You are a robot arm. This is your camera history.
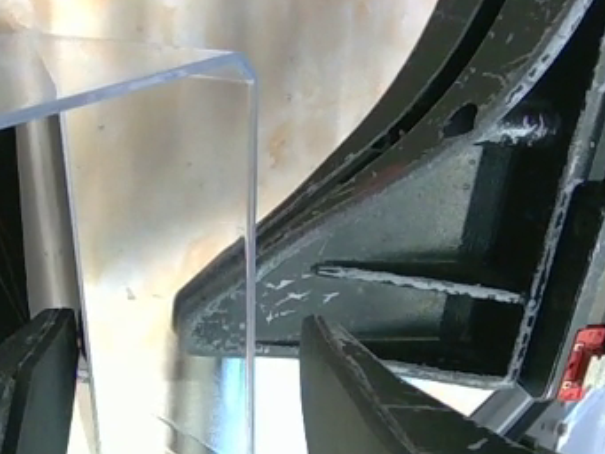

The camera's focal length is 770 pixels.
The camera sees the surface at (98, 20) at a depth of one hundred eighty millimetres.
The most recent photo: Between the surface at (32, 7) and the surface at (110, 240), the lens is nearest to the surface at (32, 7).
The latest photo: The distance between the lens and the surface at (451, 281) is one hundred eighty-six millimetres.
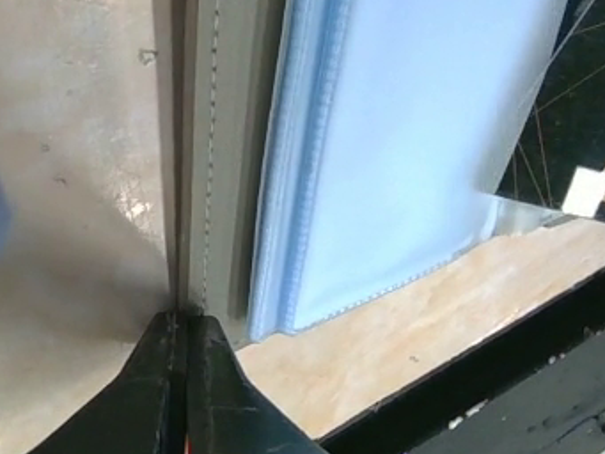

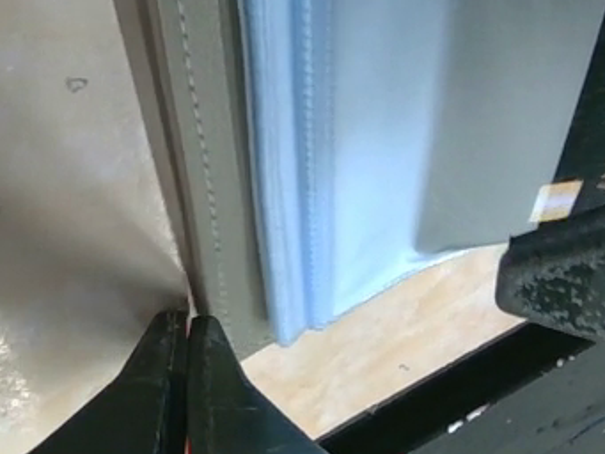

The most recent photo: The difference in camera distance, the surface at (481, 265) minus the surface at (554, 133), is fifty millimetres.
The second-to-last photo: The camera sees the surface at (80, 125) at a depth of one hundred nine millimetres.
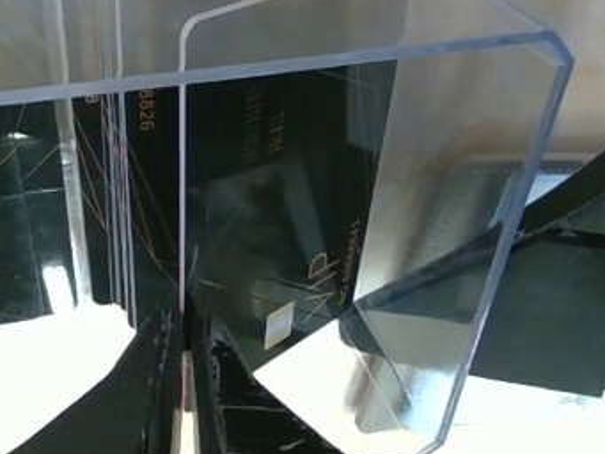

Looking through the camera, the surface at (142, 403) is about ninety-four millimetres away.
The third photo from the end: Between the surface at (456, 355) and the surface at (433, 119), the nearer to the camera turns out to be the surface at (433, 119).
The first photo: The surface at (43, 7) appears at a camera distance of one hundred sixty-six millimetres.
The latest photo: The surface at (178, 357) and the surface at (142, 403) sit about twenty-four millimetres from each other.
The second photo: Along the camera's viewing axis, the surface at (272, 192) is one hundred thirty millimetres out.
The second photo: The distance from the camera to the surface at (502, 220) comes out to one hundred ninety-one millimetres.
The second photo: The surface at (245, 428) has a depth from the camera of eighty-eight millimetres.
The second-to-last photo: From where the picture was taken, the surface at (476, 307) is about two hundred nineteen millimetres away.
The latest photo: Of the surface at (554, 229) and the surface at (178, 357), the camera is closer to the surface at (178, 357).
